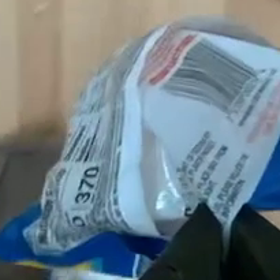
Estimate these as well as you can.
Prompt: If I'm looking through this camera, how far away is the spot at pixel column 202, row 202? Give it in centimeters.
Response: Around 9.9 centimeters.

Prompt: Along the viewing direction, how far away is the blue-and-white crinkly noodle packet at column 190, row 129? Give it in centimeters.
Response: Around 10.7 centimeters.

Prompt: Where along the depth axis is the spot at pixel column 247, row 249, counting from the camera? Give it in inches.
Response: Around 3.0 inches.

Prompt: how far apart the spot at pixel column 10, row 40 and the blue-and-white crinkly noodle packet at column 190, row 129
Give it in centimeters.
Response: Around 17.6 centimeters.

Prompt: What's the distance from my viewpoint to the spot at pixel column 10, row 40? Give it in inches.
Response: Around 10.0 inches.

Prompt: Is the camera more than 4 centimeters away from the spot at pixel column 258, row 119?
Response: Yep.

